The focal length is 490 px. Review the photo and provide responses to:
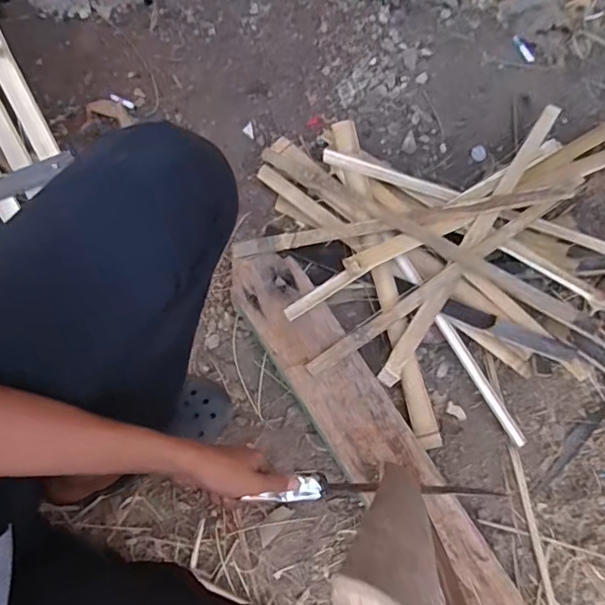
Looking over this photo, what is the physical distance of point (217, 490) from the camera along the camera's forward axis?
1.591ft

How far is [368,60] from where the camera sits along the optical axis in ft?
3.009

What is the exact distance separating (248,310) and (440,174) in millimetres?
421

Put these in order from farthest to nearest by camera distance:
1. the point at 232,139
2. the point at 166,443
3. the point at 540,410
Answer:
the point at 232,139, the point at 540,410, the point at 166,443

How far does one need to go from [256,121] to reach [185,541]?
2.279ft

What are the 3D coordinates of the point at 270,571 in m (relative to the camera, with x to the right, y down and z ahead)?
(-0.046, 0.388, 0.654)

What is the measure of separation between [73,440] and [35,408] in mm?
43

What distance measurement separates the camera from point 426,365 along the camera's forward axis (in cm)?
77.2

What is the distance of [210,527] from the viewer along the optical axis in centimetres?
66.9

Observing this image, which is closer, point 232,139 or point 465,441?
point 465,441

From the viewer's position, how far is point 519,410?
0.754 m

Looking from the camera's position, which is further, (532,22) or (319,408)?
(532,22)

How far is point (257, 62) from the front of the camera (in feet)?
2.982

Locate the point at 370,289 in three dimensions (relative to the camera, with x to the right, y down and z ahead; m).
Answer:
(0.107, -0.016, 0.784)

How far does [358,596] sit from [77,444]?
1.078 feet

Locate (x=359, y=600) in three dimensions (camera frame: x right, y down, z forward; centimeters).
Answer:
(2.1, 11.2, 17.0)

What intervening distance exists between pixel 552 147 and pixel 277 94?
1.539 feet

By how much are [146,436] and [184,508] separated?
28.6cm

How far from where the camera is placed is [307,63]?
0.914m

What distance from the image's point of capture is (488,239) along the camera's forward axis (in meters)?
0.760

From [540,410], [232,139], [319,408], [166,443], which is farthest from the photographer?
[232,139]

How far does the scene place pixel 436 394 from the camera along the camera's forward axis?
76.0 centimetres

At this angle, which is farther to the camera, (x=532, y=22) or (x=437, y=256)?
(x=532, y=22)
